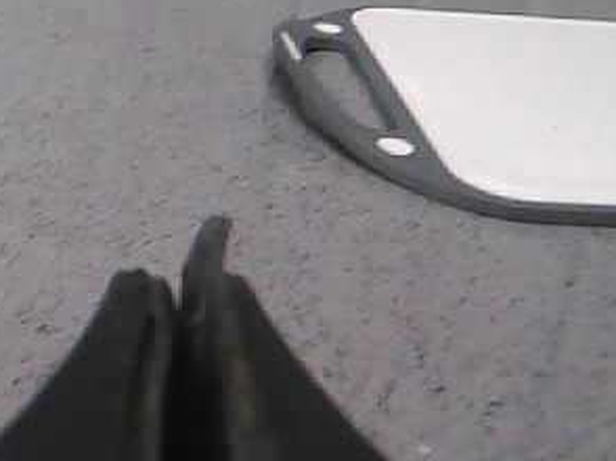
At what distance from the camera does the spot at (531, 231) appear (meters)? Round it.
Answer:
About 0.42 meters.
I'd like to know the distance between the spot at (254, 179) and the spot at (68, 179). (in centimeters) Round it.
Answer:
About 8 centimeters.
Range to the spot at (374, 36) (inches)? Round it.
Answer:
About 23 inches.
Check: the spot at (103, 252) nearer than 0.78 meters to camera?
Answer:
Yes.
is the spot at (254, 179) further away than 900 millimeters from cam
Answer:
No.
